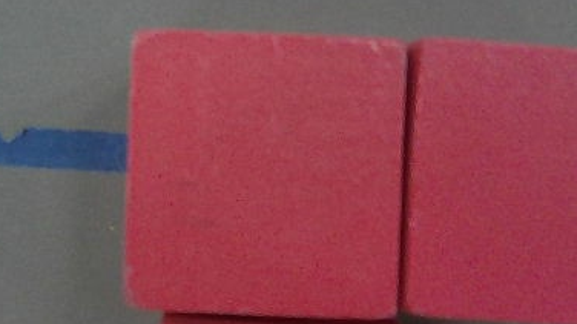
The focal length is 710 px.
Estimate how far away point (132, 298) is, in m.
0.128
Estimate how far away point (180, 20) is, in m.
0.177
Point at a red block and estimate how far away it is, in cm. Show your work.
Location: (547, 200)
Endpoints: (539, 323), (551, 48)
Size in the image = √((551 - 539)² + (323 - 48)²) = 275 px
True size ≈ 4.9 cm
Distance from the camera = focal length × true size / size in the image = 710 × 4.9 / 275 = 12.7 cm
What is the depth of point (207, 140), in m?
0.129
